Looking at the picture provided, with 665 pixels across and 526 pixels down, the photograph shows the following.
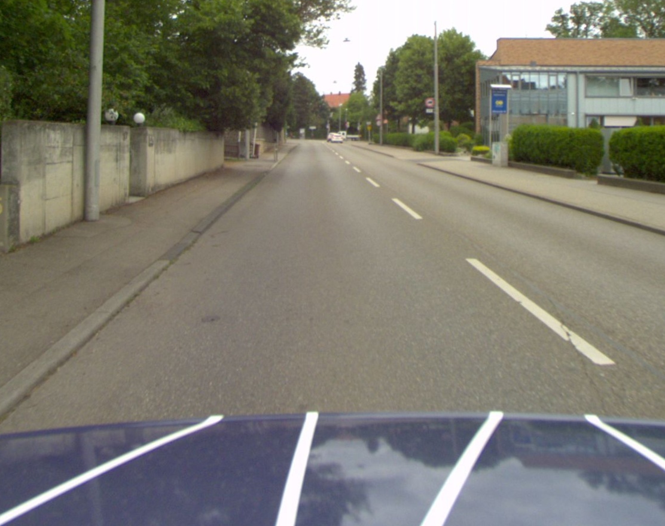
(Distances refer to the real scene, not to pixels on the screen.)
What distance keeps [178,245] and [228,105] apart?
10163 mm

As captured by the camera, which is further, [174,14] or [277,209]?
[174,14]

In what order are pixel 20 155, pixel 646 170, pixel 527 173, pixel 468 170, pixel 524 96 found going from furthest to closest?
1. pixel 524 96
2. pixel 468 170
3. pixel 527 173
4. pixel 646 170
5. pixel 20 155

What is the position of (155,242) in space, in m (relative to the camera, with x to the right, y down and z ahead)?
(-2.74, -0.35, 8.45)

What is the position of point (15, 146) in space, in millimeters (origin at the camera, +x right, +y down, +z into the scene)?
(-4018, -1457, 6604)

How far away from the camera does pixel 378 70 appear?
65112 mm

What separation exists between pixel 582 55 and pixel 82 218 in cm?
4642

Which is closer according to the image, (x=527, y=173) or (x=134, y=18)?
(x=134, y=18)

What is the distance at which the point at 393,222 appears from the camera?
32.6 feet

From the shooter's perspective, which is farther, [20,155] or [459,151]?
[459,151]

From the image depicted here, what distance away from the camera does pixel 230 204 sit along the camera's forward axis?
12.5 m

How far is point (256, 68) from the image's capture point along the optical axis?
58.5 ft

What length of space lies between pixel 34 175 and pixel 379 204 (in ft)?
23.7

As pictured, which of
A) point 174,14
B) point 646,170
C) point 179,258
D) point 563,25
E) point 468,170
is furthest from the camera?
point 563,25

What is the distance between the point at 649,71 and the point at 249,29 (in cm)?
3599

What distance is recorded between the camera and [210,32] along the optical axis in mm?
15620

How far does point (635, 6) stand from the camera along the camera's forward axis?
5746 centimetres

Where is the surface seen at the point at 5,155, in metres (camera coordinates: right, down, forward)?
(-4.10, -1.32, 6.54)

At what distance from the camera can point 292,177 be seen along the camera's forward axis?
67.8ft

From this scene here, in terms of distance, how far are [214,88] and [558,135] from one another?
483 inches

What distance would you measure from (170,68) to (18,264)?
11684 mm

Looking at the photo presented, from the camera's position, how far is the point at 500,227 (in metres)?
9.46

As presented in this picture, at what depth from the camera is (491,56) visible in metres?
47.6
